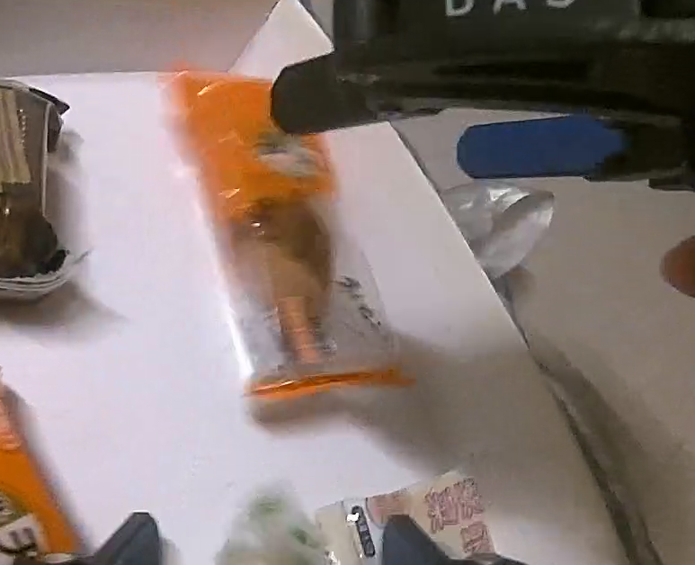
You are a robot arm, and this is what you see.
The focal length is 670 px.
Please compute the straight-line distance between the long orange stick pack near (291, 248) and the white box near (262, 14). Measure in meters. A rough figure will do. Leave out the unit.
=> 0.12
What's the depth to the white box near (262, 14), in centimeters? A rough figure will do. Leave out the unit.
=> 28
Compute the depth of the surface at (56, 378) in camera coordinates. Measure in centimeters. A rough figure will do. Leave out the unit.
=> 17
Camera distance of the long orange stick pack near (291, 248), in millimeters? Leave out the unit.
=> 216
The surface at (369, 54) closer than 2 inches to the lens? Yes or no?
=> No
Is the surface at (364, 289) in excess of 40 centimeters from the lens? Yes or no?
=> No
